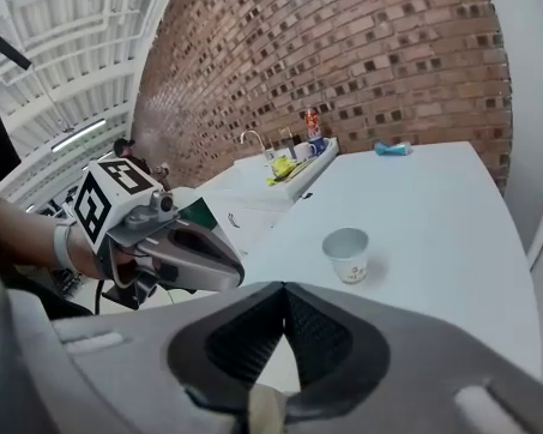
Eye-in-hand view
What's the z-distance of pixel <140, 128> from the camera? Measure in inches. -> 123.3 inches
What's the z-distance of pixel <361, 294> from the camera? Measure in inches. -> 11.1 inches
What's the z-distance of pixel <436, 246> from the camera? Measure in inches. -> 10.5 inches
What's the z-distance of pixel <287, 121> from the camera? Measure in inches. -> 40.2 inches
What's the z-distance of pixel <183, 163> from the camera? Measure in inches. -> 99.1 inches
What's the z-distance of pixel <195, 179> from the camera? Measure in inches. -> 100.9 inches
